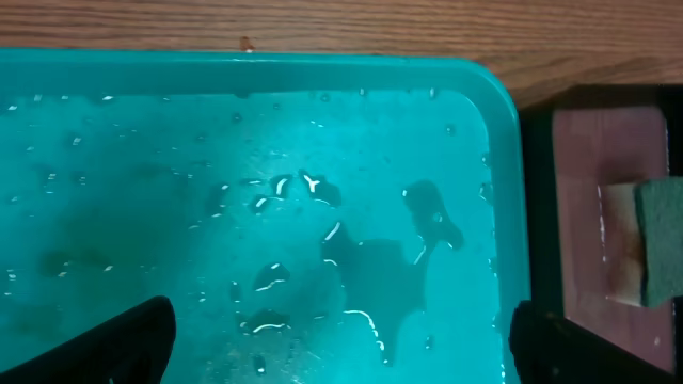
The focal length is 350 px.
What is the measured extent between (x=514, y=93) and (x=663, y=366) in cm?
27.6

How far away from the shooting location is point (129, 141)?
0.166 metres

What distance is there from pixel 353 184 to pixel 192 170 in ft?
0.286

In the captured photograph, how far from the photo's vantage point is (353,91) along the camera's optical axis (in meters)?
0.202

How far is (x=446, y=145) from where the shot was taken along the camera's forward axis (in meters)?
0.223

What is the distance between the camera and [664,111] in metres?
0.286

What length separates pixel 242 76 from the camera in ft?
0.575

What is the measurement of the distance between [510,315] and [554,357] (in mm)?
178

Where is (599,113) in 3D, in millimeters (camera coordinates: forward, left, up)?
(266, -199, 62)

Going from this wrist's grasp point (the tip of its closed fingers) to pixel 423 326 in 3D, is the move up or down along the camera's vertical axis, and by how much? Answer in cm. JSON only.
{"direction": "down", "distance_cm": 5.1}

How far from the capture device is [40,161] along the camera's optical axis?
0.506 ft

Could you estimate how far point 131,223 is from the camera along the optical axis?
166 mm

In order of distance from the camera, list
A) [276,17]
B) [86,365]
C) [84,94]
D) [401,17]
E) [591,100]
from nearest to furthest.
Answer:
1. [86,365]
2. [84,94]
3. [276,17]
4. [401,17]
5. [591,100]

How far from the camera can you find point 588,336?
0.233 feet

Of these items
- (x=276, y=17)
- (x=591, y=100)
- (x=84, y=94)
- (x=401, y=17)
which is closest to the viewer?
(x=84, y=94)

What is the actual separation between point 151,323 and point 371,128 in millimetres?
155

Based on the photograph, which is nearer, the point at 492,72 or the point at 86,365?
the point at 86,365

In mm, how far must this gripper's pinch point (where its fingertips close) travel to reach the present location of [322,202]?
106

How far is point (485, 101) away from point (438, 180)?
6.0cm

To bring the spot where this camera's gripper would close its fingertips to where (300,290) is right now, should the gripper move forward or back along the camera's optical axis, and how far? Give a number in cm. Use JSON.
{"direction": "forward", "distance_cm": 9.8}

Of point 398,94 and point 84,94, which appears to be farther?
point 398,94

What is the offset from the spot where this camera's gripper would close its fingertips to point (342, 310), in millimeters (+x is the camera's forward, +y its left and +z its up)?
(106, 0, -35)

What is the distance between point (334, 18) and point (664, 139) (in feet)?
0.975

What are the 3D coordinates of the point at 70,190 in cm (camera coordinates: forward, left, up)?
(15.8, 12.6, 0.1)

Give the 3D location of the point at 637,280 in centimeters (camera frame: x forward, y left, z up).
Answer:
(25.2, -21.6, -6.4)

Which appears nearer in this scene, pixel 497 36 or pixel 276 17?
pixel 276 17

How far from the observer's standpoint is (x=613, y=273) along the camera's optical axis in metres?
0.265
